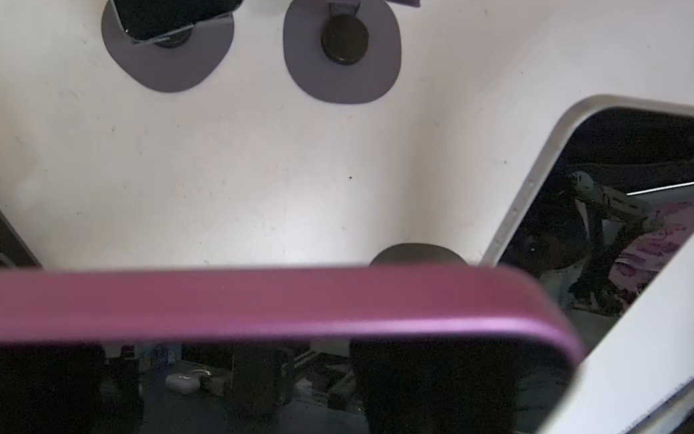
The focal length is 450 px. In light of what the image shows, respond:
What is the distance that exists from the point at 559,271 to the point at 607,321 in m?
0.043

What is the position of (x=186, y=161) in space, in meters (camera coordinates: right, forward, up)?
(-0.103, 0.270, 0.033)

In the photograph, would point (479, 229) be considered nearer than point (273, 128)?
No

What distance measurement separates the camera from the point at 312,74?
0.304 meters

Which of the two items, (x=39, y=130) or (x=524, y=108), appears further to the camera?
(x=524, y=108)

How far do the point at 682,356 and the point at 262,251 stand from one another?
11.39 inches

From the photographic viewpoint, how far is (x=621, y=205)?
0.626 ft

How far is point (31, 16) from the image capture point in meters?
0.249

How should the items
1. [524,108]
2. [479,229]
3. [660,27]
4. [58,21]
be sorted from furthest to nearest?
1. [660,27]
2. [524,108]
3. [479,229]
4. [58,21]

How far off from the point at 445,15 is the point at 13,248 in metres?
0.323

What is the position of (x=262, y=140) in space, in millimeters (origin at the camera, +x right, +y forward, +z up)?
(-56, 288, 47)

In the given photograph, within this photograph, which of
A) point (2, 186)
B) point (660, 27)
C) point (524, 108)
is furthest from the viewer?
point (660, 27)

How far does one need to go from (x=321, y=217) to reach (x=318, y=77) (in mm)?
89

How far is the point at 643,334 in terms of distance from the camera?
355 millimetres

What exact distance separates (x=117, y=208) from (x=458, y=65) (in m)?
0.251

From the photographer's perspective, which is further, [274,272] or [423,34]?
[423,34]

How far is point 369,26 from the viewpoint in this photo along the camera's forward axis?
32.1cm

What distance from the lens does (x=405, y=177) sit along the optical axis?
316 mm

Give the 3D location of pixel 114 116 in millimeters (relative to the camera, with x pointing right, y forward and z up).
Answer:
(-147, 258, 60)

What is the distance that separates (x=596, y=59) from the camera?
1.237ft

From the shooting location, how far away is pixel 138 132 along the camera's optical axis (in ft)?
0.859

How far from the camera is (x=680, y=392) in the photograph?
1.170ft

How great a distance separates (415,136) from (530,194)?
5.92 inches
